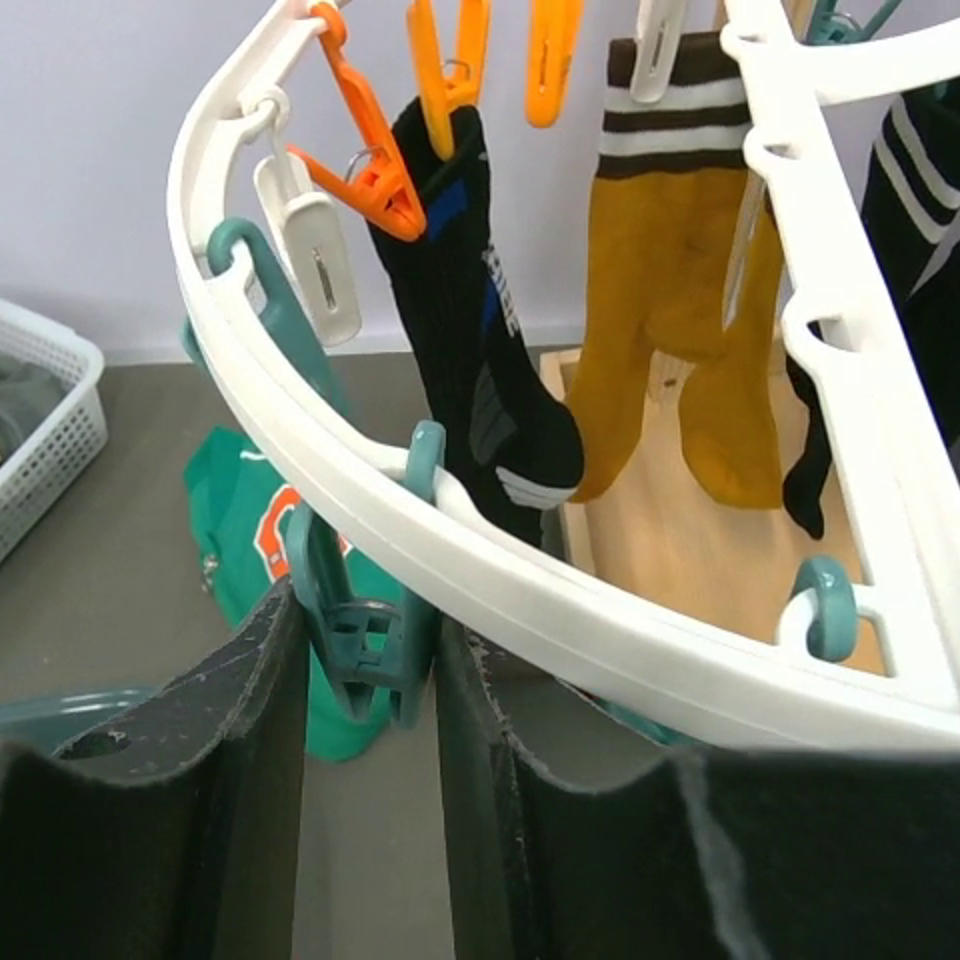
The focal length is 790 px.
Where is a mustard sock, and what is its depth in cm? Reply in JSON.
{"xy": [669, 181], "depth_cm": 35.2}
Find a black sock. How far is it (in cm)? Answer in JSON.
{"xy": [513, 449], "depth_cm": 43.0}
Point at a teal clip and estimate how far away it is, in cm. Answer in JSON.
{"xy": [371, 645], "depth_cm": 13.3}
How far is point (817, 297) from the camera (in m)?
0.169
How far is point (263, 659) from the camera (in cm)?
10.1
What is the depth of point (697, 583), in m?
0.590
